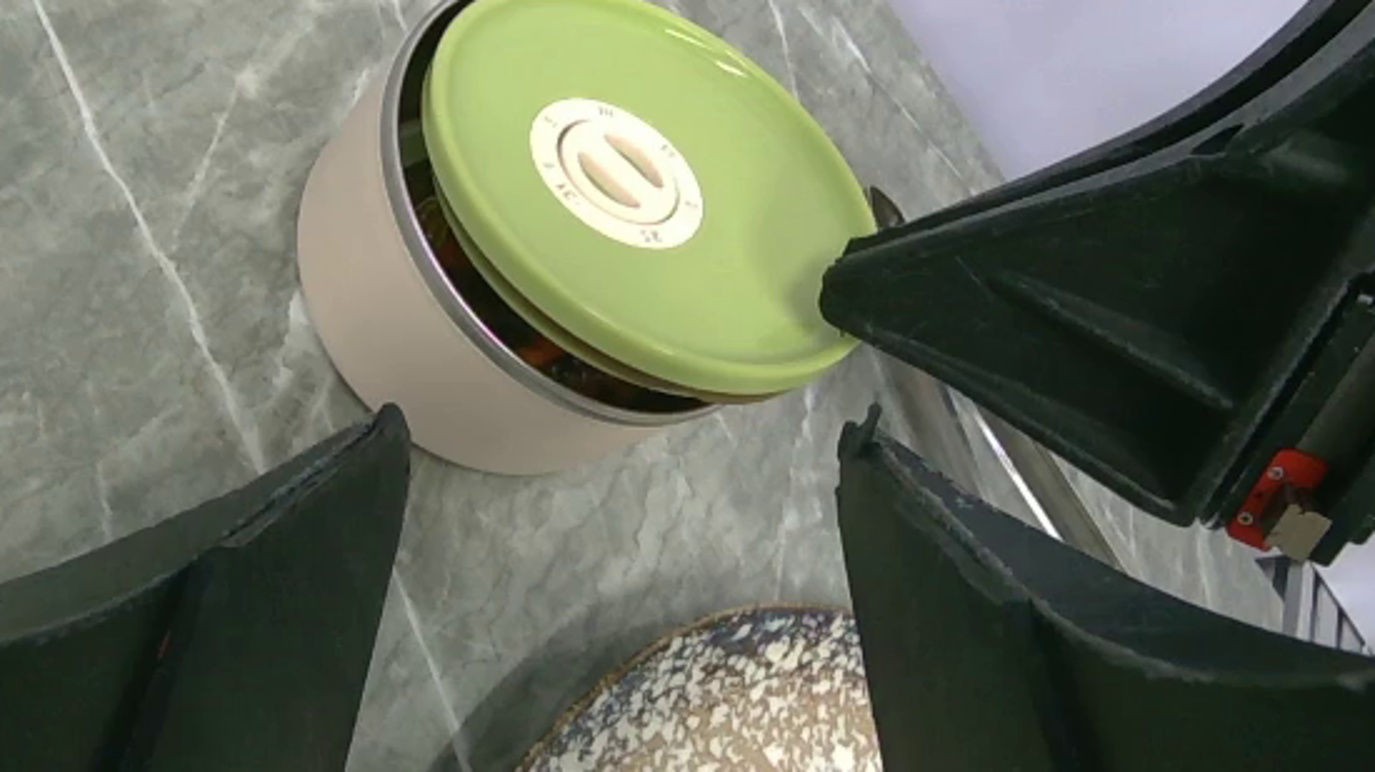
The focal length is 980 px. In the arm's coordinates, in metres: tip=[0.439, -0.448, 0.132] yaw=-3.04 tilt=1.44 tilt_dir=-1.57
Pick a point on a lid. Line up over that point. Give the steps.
Lid: at (658, 198)
Going straight down, the gripper lands at: (341, 586)
Offset right in the picture ≈ 0.027 m
Offset up in the picture ≈ 0.074 m
Picture right, in the arm's axes = (cos(yaw), sin(yaw)) = (cos(-3.04), sin(-3.04)) = (-0.995, -0.101)
Picture up, in the arm's axes = (-sin(yaw), cos(yaw)) = (0.101, -0.995)
Move = offset right · picture right + offset up · picture up = 0.027 · (-0.995, -0.101) + 0.074 · (0.101, -0.995) = (-0.019, -0.076) m
New position = tip + move = (0.439, -0.448) + (-0.019, -0.076) = (0.420, -0.524) m
Length of the move = √((-0.019)² + (-0.076)²) = 0.078 m
Lined up before moving (within 0.02 m)? 0.078 ≥ 0.02, so no
